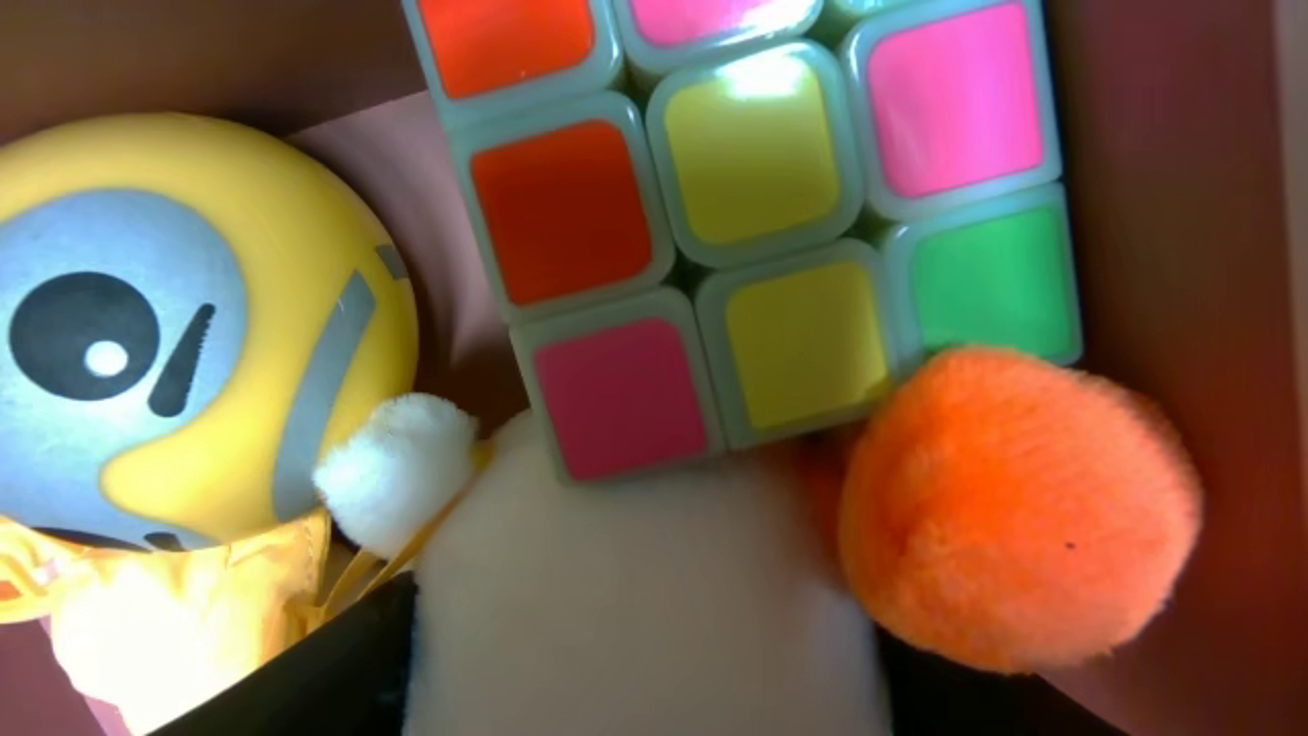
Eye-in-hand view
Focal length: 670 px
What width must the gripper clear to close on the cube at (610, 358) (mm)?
Approximately 18 millimetres
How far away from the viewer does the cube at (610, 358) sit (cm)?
Approximately 6.5 centimetres
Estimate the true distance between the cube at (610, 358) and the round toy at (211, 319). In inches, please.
Approximately 1.9 inches
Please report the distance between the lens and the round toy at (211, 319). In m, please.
Approximately 0.077 metres
